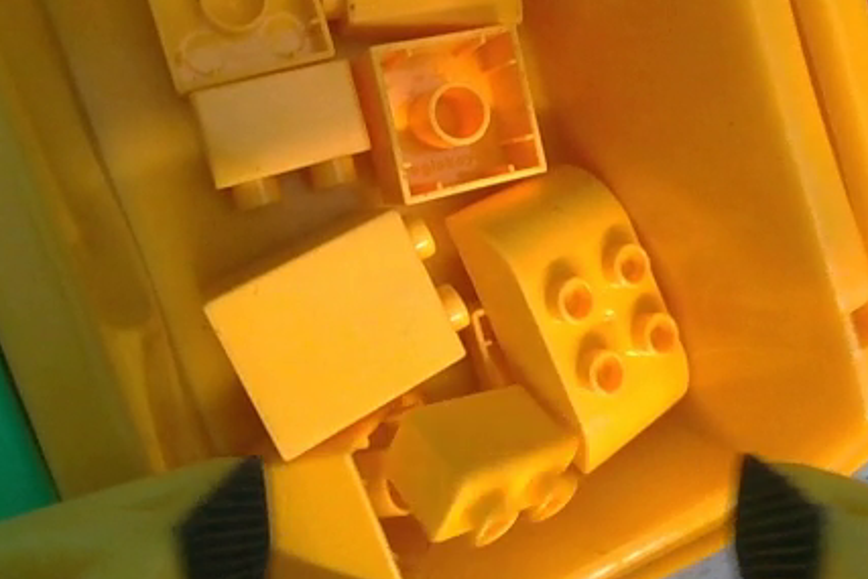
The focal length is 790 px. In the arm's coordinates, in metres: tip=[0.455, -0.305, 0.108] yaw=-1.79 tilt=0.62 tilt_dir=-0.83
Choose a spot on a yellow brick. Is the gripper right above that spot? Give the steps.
Yellow brick: at (332, 328)
Going straight down, the gripper lands at: (387, 402)
Offset right in the image: about -0.010 m
Offset up in the image: about 0.014 m
Image right, in the arm's axes = (cos(yaw), sin(yaw)) = (cos(-1.79), sin(-1.79)) = (-0.217, -0.976)
Image up, in the arm's axes = (-sin(yaw), cos(yaw)) = (0.976, -0.217)
Move = offset right * image right + offset up * image up = -0.010 * (-0.217, -0.976) + 0.014 * (0.976, -0.217) = (0.016, 0.007) m
Goal = tip + move = (0.455, -0.305) + (0.016, 0.007) = (0.471, -0.298) m
Length of the move = sqrt(0.016^2 + 0.007^2) = 0.017 m
Lined up (within 0.02 m)? 0.017 < 0.02, so yes
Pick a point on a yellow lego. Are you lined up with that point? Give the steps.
Yellow lego: at (558, 263)
Going straight down, the gripper lands at: (387, 402)
Offset right in the image: about 0.034 m
Offset up in the image: about 0.025 m
Image right, in the arm's axes = (cos(yaw), sin(yaw)) = (cos(-1.79), sin(-1.79)) = (-0.217, -0.976)
Image up, in the arm's axes = (-sin(yaw), cos(yaw)) = (0.976, -0.217)
Move = offset right * image right + offset up * image up = 0.034 * (-0.217, -0.976) + 0.025 * (0.976, -0.217) = (0.017, -0.039) m
Goal = tip + move = (0.455, -0.305) + (0.017, -0.039) = (0.472, -0.344) m
Length of the move = sqrt(0.017^2 + (-0.039)^2) = 0.043 m
Lined up (within 0.02 m)? 0.043 >= 0.02, so no
